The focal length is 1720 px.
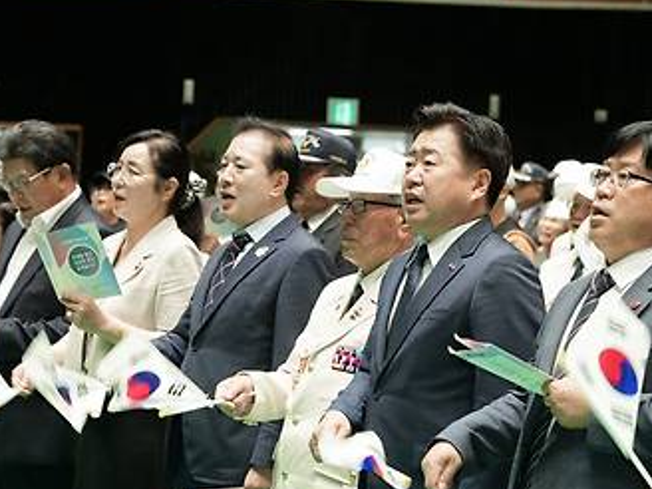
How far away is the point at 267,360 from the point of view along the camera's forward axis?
459 cm

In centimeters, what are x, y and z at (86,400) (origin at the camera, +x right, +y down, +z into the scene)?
(-60, 39, 435)

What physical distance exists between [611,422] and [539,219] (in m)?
6.57

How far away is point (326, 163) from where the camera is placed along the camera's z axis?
5.69m

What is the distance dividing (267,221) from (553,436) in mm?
1608

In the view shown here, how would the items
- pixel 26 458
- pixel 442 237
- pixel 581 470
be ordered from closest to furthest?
pixel 581 470 < pixel 442 237 < pixel 26 458

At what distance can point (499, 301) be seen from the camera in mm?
3709

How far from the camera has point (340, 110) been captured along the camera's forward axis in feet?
50.2

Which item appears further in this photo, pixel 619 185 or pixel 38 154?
pixel 38 154

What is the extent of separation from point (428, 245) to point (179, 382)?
0.70m

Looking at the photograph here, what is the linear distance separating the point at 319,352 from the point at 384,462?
2.34ft

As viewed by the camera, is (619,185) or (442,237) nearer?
(619,185)

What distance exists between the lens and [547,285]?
7.10 meters

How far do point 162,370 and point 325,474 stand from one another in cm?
47

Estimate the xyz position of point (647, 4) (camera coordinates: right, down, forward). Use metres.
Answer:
(2.87, -2.14, 15.15)

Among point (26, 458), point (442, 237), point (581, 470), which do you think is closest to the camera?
point (581, 470)

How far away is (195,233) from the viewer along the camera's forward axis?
5.38 metres

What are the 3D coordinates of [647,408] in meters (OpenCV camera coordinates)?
(0.56, 0.29, 3.00)

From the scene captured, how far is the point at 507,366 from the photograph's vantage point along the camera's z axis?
9.56 feet

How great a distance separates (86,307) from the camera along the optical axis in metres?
4.37

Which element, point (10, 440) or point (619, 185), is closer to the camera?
point (619, 185)

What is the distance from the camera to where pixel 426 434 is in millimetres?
3780

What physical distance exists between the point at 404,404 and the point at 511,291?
350mm
